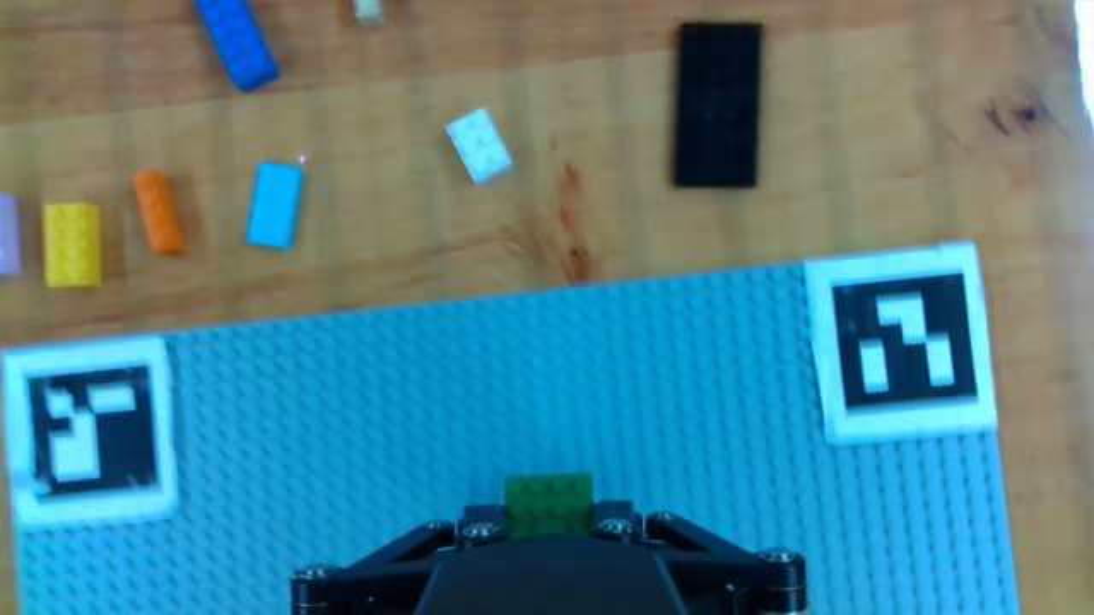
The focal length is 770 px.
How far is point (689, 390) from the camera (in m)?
0.290
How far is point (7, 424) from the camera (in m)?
0.299
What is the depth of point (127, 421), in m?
0.297
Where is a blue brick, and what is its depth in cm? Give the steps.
Position in the image: (276, 202)
Opposite edges: (268, 247), (281, 164)
Size in pixels = √((281 - 268)² + (247 - 164)²) = 84 px
Physical size ≈ 3.2 cm
Depth = focal length × physical size / size in pixels = 770 × 3.2 / 84 = 29.3 cm
